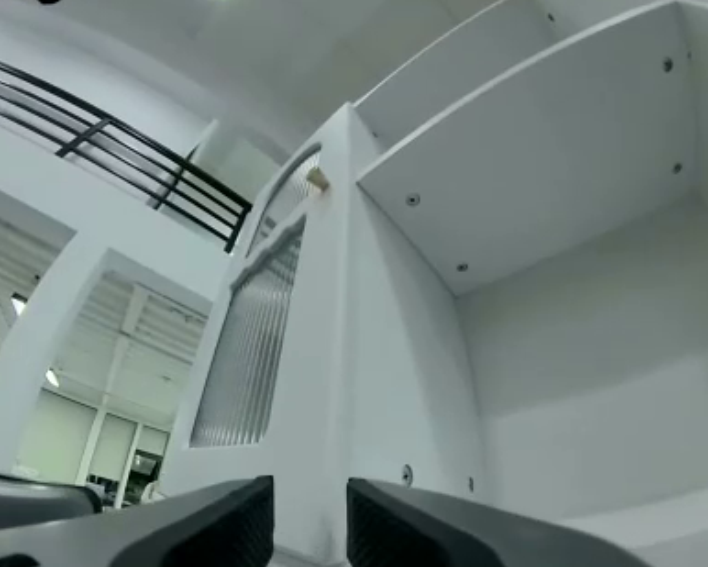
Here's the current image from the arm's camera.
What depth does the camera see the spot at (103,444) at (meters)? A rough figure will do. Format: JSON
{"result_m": 3.6}
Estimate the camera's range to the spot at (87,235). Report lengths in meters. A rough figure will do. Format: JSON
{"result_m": 1.2}
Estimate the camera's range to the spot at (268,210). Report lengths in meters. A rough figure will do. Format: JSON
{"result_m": 0.5}
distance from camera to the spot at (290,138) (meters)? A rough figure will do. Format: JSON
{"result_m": 3.9}
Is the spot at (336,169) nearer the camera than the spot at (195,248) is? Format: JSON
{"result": true}
